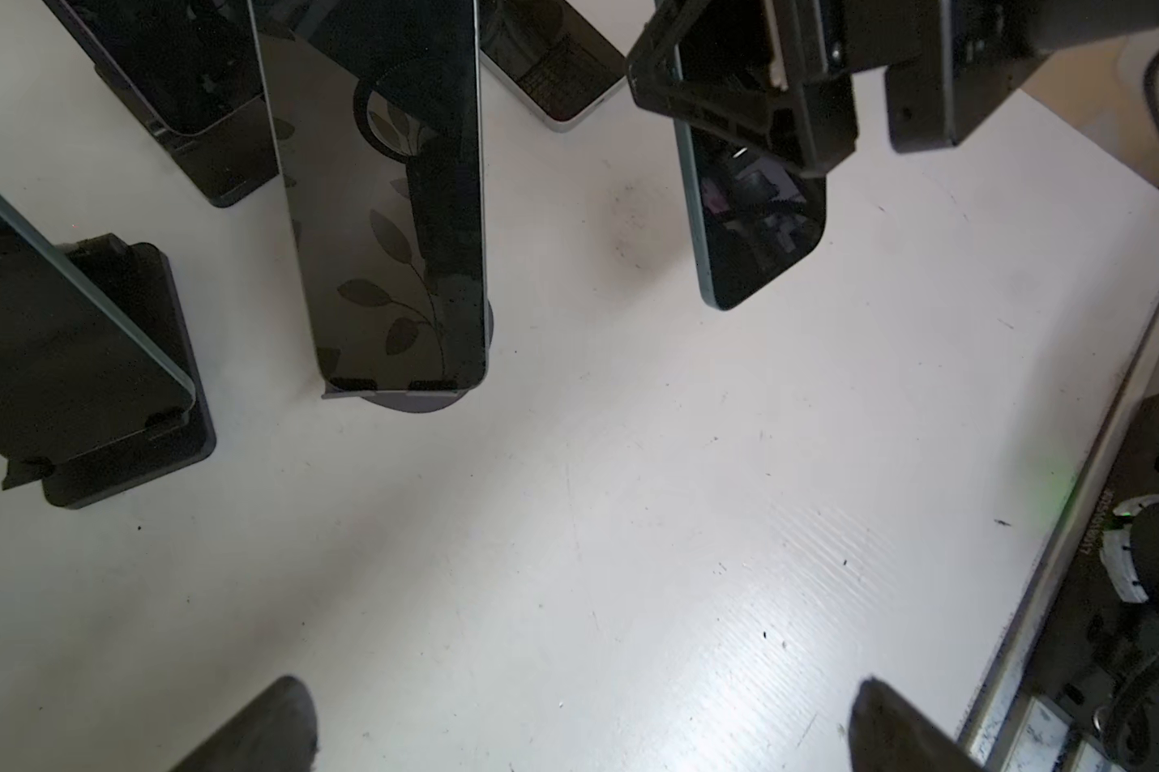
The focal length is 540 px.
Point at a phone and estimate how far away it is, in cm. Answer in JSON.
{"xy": [366, 14], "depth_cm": 17.4}
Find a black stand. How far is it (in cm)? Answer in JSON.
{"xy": [128, 270], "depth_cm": 27.4}
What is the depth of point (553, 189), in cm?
32.8
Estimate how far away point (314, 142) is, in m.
0.189
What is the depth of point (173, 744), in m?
0.230
